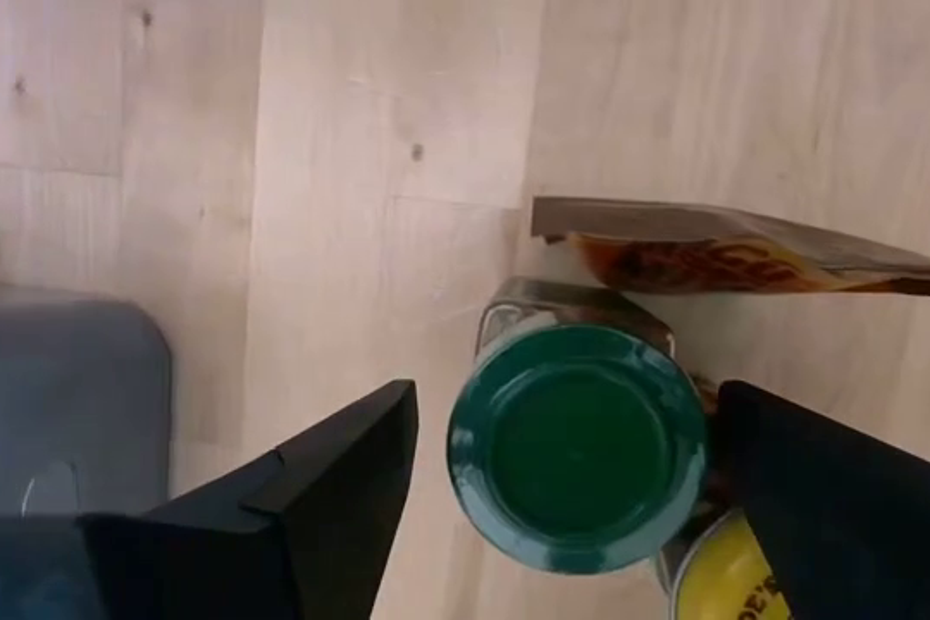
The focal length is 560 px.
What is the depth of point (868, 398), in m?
0.198
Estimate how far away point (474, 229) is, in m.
0.193
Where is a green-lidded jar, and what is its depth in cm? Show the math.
Position in the image: (577, 433)
Edge pixels: (451, 415), (705, 465)
Apparent size = sqrt((705 - 451)^2 + (465 - 415)^2) = 259 px
Real size ≈ 4.1 cm
Distance = focal length * real size / apparent size = 560 * 4.1 / 259 = 8.9 cm
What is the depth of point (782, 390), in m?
0.198
